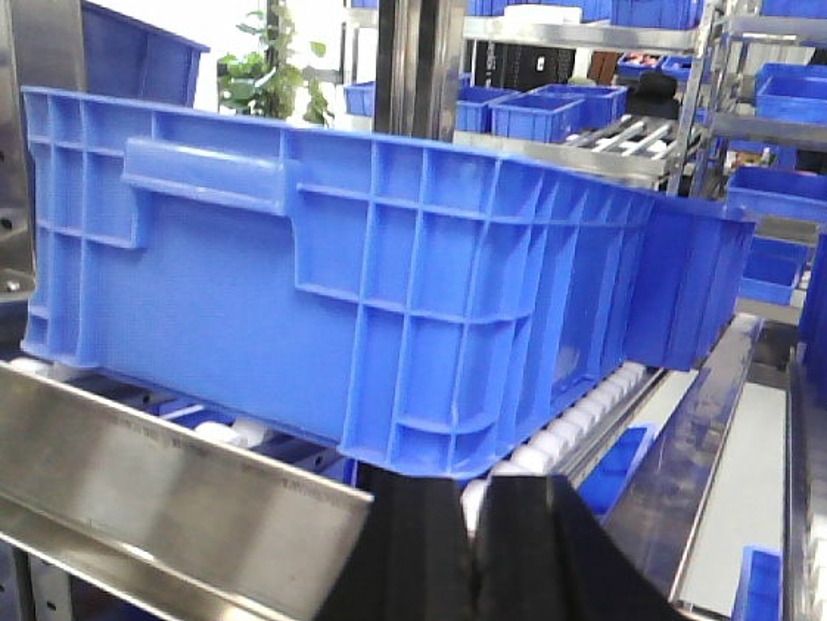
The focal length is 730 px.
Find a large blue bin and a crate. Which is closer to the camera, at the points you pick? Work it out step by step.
Large blue bin: pixel (391, 298), depth ≈ 37.5 cm
Crate: pixel (136, 59), depth ≈ 125.6 cm
Compare the depths: 37.5 < 125.6
Closer to the camera: large blue bin
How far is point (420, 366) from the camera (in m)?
0.376
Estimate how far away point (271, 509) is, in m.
0.337
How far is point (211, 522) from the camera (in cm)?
35.2
